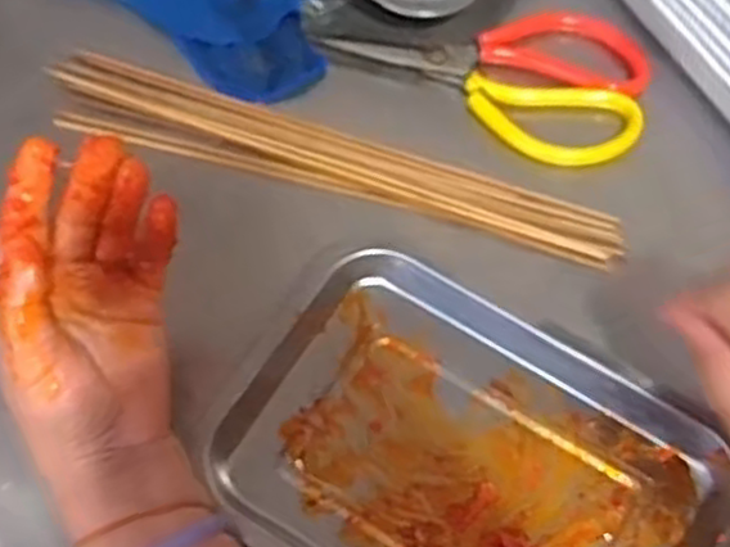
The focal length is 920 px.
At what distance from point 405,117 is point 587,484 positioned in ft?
0.853

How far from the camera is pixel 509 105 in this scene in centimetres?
58.1

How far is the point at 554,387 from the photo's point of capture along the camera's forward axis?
19.50 inches

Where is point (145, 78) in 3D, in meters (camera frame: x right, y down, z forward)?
(-0.134, -0.116, 0.569)

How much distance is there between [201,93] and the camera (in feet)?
1.871

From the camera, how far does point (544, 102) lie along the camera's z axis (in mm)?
581

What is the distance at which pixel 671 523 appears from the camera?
46.2 centimetres

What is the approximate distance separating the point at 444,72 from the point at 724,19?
6.22 inches

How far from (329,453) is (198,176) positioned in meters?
0.180

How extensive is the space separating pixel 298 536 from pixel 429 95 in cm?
28.9

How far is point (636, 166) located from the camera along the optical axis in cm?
56.6

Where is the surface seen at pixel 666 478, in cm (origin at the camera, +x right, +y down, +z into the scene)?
(15.5, 10.7, 47.6)

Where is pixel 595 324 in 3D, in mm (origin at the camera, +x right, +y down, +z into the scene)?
(128, 30, 523)

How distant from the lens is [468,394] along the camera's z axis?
1.613ft

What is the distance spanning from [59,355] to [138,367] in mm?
49

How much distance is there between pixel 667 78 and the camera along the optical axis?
0.592 metres

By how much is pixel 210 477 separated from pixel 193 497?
3.8 centimetres

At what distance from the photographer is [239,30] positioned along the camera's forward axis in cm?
58.1
